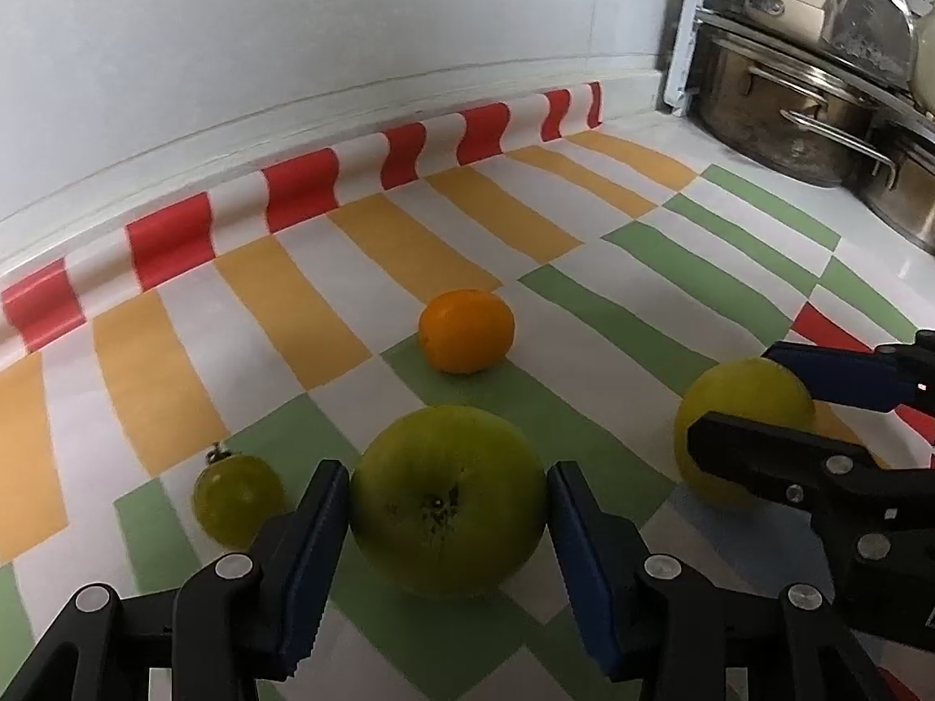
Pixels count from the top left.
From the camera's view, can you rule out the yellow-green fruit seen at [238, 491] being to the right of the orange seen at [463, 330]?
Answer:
yes
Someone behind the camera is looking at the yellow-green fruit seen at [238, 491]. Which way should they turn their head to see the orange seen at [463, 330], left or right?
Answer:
right
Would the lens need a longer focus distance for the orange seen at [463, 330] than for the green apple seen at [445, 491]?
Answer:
yes
